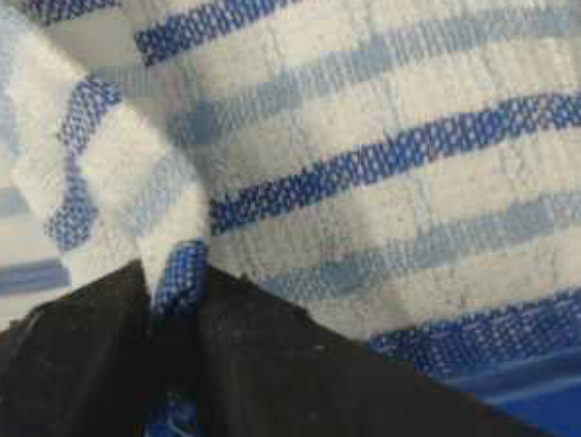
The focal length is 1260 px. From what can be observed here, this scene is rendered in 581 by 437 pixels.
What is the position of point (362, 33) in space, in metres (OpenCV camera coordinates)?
(0.011, -0.027, 0.189)

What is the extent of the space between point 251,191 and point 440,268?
29 millimetres

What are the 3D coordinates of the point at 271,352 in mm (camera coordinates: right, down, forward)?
(-2, 12, 114)

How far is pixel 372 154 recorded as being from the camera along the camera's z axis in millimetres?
184

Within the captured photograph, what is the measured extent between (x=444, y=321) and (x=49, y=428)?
0.299 feet

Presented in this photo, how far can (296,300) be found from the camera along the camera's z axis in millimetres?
182

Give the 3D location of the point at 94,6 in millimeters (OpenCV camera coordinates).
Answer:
(-30, -33, 195)

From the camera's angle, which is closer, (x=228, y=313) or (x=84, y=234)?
(x=228, y=313)

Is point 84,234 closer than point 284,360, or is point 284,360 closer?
point 284,360

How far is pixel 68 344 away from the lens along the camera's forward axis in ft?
0.387

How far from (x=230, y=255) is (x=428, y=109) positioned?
0.116 ft

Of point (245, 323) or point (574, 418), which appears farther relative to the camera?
point (574, 418)

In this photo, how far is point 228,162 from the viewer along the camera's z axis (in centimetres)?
18.7

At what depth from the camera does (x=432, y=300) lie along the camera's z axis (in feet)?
0.586

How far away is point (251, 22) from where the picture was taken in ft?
0.631

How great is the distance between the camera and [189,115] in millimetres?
191

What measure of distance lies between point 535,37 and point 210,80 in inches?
1.88

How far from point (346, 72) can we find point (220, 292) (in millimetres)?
59

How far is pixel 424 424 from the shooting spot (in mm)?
96

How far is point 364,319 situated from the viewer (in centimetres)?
18.0
